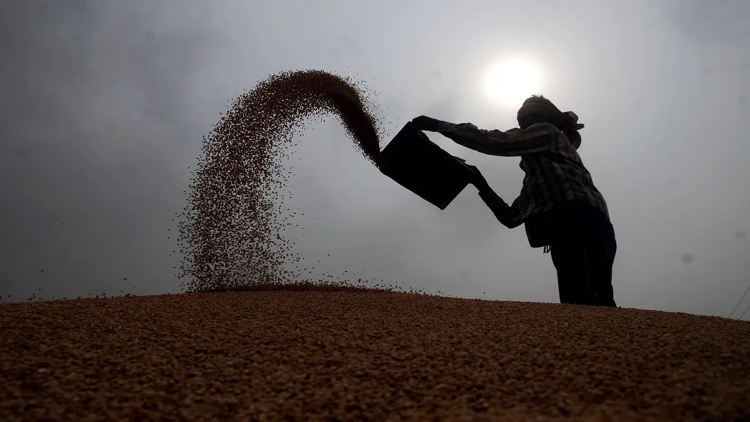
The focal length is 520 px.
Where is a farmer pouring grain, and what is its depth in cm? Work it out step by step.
Position in the image: (548, 196)
Endpoints: (507, 131), (614, 306)
Apparent size = √((614 - 507)² + (306 - 131)²) = 205 px
True size ≈ 87.6 cm
Depth = focal length × true size / apparent size = 520 × 87.6 / 205 = 222.2 cm
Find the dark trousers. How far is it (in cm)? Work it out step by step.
Position in the image: (584, 255)
Endpoints: (578, 202), (589, 304)
Apparent size = √((589 - 578)² + (304 - 202)²) = 103 px
True size ≈ 43.0 cm
Depth = focal length × true size / apparent size = 520 × 43.0 / 103 = 217.1 cm
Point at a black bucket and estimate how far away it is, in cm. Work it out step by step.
Position in the image: (424, 167)
Endpoints: (389, 142), (460, 192)
Apparent size = √((460 - 389)² + (192 - 142)²) = 87 px
True size ≈ 42.1 cm
Depth = focal length × true size / apparent size = 520 × 42.1 / 87 = 251.6 cm
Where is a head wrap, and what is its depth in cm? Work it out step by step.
Position in the image: (551, 117)
Endpoints: (524, 103), (580, 134)
Apparent size = √((580 - 524)² + (134 - 103)²) = 64 px
True size ≈ 30.3 cm
Depth = focal length × true size / apparent size = 520 × 30.3 / 64 = 246.2 cm
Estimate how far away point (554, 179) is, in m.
2.210
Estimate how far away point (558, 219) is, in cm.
221.8
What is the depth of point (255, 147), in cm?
336.9
